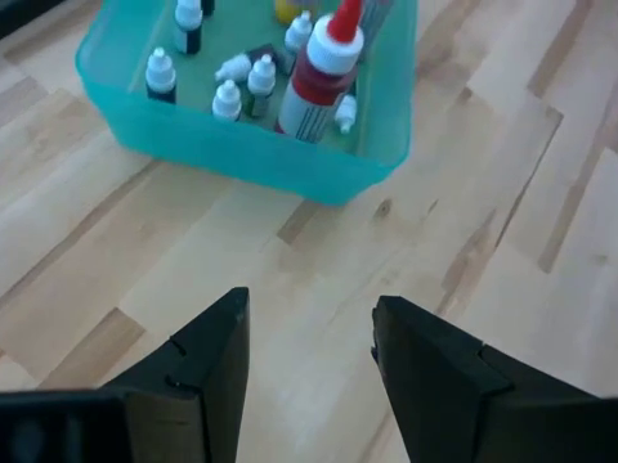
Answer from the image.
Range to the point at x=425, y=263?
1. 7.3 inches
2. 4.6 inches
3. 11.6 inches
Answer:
3
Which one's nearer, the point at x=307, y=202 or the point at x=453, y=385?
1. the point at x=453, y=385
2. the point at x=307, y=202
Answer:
1
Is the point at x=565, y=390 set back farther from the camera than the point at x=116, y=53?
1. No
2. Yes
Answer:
1
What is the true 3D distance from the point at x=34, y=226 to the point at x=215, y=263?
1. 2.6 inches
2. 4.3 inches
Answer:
2
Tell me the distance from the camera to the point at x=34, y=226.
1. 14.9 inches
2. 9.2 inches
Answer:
2
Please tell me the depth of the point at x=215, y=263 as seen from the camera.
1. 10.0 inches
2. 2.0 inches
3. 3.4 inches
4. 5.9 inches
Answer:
1
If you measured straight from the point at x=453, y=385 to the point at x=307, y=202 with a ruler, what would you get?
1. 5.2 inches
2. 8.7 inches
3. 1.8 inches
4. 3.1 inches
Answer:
2
